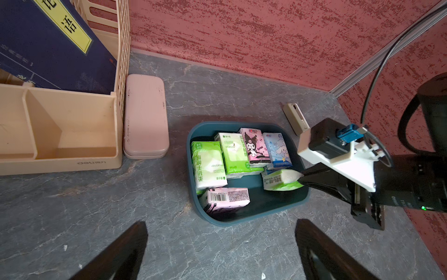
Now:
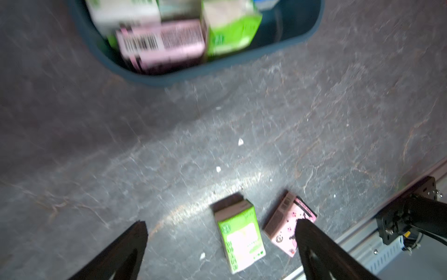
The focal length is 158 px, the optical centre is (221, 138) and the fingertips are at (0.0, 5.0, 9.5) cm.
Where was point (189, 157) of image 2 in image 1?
out of view
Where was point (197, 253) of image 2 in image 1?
out of view
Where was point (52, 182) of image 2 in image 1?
out of view
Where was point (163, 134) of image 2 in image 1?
[206, 260]
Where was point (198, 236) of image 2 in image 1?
out of view
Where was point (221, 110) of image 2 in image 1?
[248, 243]
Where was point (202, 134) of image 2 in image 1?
[234, 264]
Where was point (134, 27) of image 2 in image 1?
[215, 189]
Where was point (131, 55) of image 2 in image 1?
[212, 202]
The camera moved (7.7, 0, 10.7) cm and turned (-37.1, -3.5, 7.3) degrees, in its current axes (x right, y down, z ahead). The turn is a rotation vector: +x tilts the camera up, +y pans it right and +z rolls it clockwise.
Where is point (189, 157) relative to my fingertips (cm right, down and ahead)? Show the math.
Same point in image 1: out of view, so can't triangulate
Depth ≈ 20.7 cm
Right of the camera ≈ -4.2 cm
Down from the camera ≈ 2.3 cm
From the fingertips = (right, down, depth) - fingertips = (-4.2, 2.3, 20.7) - (0.0, 5.0, 9.5) = (-4.2, -2.7, 11.2) cm
Is that point where the fingertips would close? no
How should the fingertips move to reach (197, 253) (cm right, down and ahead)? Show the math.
Same point in image 1: out of view, so can't triangulate
Depth ≈ 21.8 cm
Right of the camera ≈ -3.4 cm
Down from the camera ≈ 14.8 cm
From the fingertips = (right, down, depth) - fingertips = (-3.4, 14.8, 21.8) - (0.0, 5.0, 9.5) = (-3.4, 9.8, 12.3) cm
Is that point where the fingertips would close? no
